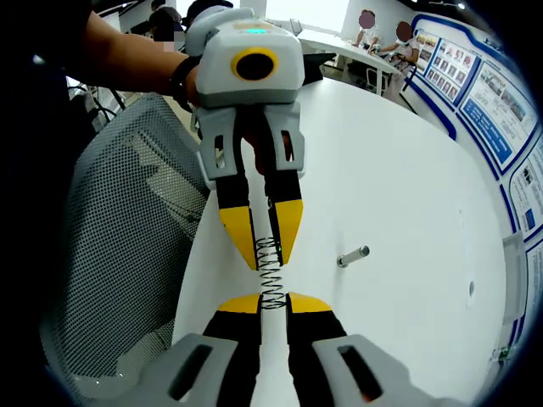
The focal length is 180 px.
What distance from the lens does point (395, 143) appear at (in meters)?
0.35

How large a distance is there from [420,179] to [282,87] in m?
0.39

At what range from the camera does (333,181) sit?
274 mm

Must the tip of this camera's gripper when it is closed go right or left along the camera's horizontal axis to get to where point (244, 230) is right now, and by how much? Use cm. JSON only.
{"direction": "left", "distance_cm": 2.4}

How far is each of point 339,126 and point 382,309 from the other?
362 millimetres

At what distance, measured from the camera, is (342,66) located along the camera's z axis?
234.1cm

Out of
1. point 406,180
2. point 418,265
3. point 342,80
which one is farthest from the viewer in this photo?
point 342,80

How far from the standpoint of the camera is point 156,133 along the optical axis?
0.555 ft

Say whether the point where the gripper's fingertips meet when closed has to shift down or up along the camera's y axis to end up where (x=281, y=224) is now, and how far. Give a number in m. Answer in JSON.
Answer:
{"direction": "up", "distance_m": 0.052}

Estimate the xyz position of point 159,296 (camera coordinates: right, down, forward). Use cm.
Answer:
(-15.1, 11.3, 17.9)

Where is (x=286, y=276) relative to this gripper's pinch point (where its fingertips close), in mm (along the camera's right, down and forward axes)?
(10, 18, 77)

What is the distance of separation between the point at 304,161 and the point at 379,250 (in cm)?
18.9

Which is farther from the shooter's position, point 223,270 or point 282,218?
point 223,270

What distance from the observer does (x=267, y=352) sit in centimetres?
15.8

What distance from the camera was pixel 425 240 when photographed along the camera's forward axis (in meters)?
0.24

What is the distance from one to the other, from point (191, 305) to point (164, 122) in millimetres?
225

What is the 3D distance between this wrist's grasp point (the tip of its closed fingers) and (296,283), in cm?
8.1

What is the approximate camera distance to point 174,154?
0.20 metres

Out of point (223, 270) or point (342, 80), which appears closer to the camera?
point (223, 270)

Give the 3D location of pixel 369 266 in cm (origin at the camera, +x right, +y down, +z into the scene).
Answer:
(13.0, 7.8, 21.4)

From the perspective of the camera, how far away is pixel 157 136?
0.563ft

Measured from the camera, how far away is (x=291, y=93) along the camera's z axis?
115 millimetres

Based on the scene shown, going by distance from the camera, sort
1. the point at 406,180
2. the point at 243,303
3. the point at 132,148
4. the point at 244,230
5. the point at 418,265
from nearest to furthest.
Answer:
the point at 243,303, the point at 244,230, the point at 132,148, the point at 418,265, the point at 406,180

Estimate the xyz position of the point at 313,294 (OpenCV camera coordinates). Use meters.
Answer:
(0.046, 0.101, 0.194)

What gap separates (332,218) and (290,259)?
0.08 meters

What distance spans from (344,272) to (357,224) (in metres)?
0.07
